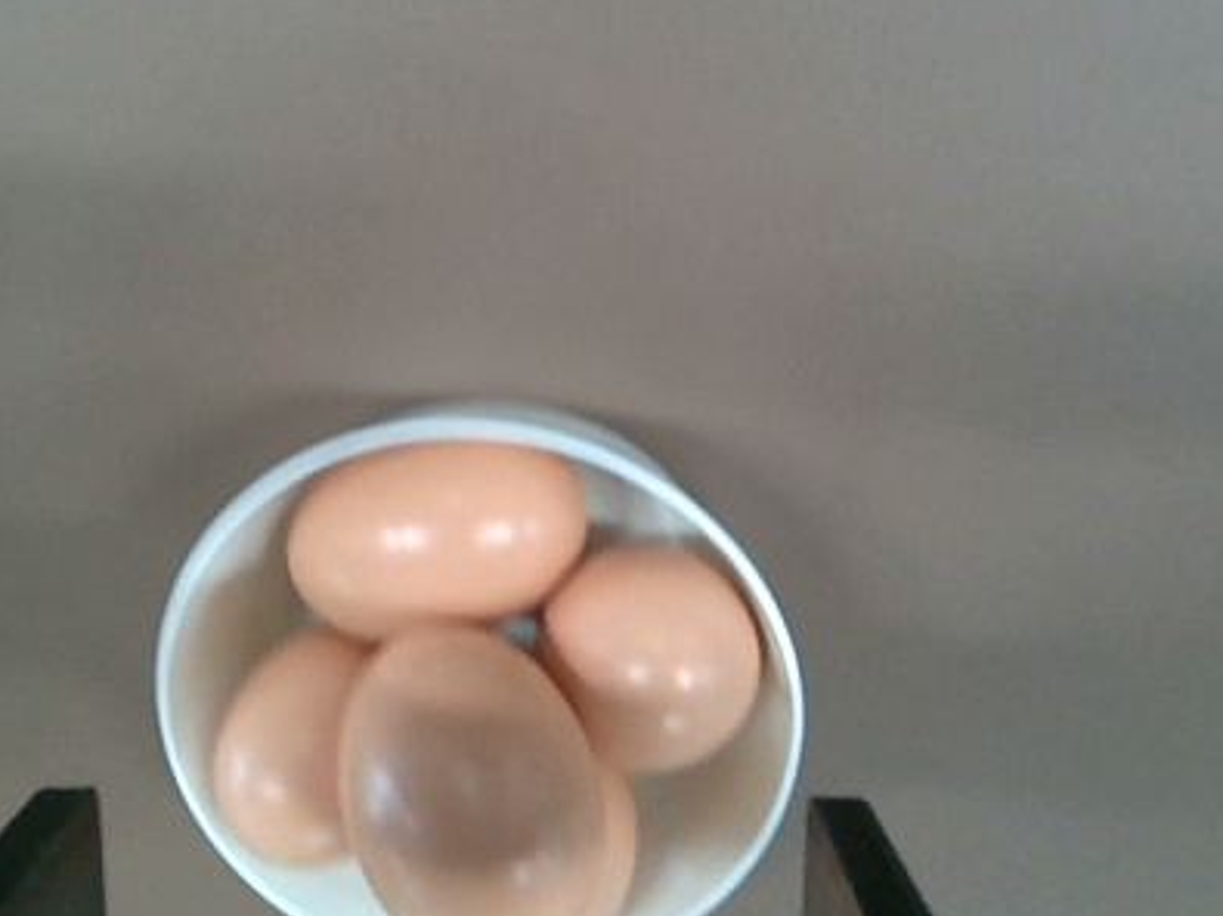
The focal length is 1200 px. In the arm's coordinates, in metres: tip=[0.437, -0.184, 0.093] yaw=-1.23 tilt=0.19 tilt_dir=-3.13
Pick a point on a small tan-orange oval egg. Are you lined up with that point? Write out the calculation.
Small tan-orange oval egg: pixel (428, 533)
Spot straight below the gripper: (494, 653)
Gap right in the picture: about -0.013 m
Gap up in the picture: about 0.016 m
Picture right, in the arm's axes = (cos(yaw), sin(yaw)) = (cos(-1.23), sin(-1.23)) = (0.334, -0.942)
Picture up, in the arm's axes = (-sin(yaw), cos(yaw)) = (0.942, 0.334)
Move = gap right * picture right + gap up * picture up = -0.013 * (0.334, -0.942) + 0.016 * (0.942, 0.334) = (0.011, 0.018) m
Goal = tip + move = (0.437, -0.184) + (0.011, 0.018) = (0.448, -0.166) m
Length of the move = sqrt(0.011^2 + 0.018^2) = 0.021 m
Lined up (within 0.02 m)? 0.021 >= 0.02, so no
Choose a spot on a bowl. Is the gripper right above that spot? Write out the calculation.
Bowl: pixel (710, 815)
Spot straight below the gripper: (494, 653)
Gap right in the picture: about 0.040 m
Gap up in the picture: about -0.045 m
Picture right, in the arm's axes = (cos(yaw), sin(yaw)) = (cos(-1.23), sin(-1.23)) = (0.334, -0.942)
Picture up, in the arm's axes = (-sin(yaw), cos(yaw)) = (0.942, 0.334)
Move = gap right * picture right + gap up * picture up = 0.040 * (0.334, -0.942) + (-0.045) * (0.942, 0.334) = (-0.029, -0.053) m
Goal = tip + move = (0.437, -0.184) + (-0.029, -0.053) = (0.408, -0.237) m
Length of the move = sqrt((-0.029)^2 + (-0.053)^2) = 0.060 m
Lined up (within 0.02 m)? 0.060 >= 0.02, so no
